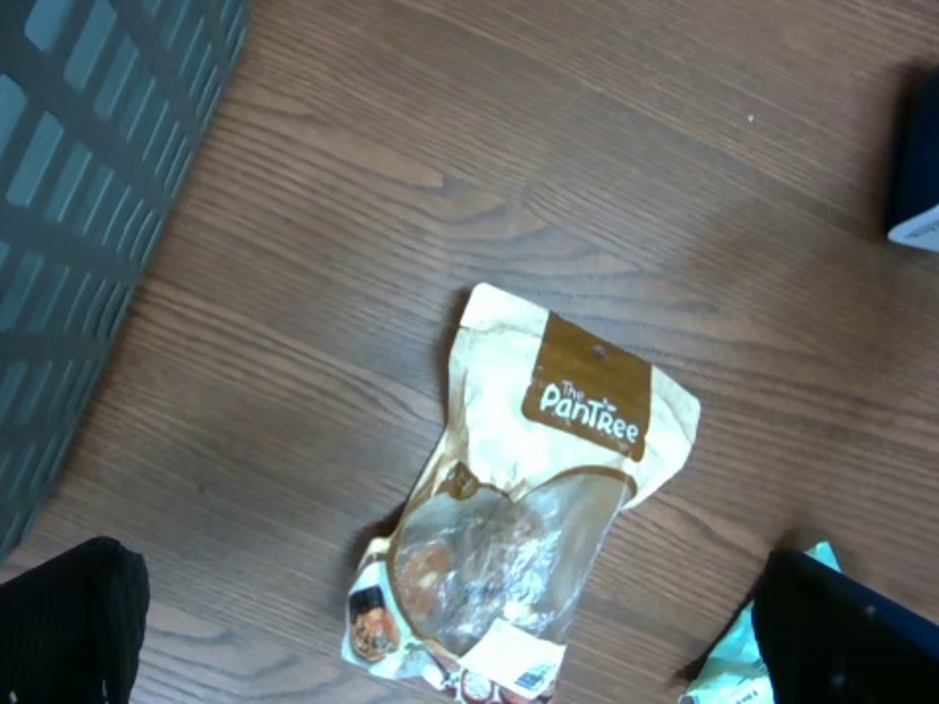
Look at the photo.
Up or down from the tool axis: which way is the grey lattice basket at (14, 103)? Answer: up
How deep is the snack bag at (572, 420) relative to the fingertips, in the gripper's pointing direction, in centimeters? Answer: roughly 21.1 centimeters
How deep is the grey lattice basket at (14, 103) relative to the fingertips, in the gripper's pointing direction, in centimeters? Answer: roughly 10.3 centimeters
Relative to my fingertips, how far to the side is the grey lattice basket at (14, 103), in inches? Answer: 4.3 inches left
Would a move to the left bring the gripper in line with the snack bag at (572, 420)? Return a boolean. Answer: false
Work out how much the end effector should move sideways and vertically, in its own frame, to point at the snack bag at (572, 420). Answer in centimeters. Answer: 6.6 centimeters right; 10.6 centimeters down
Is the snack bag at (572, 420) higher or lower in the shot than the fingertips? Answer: higher
